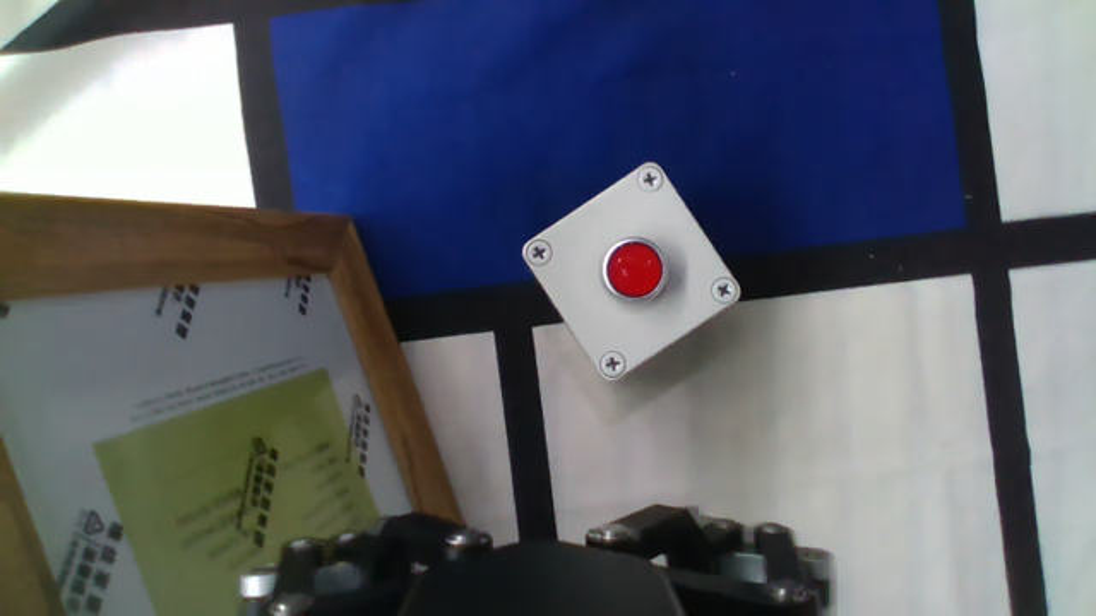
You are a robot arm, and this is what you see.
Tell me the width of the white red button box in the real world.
About 7.3 cm
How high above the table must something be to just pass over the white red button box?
About 9.6 cm
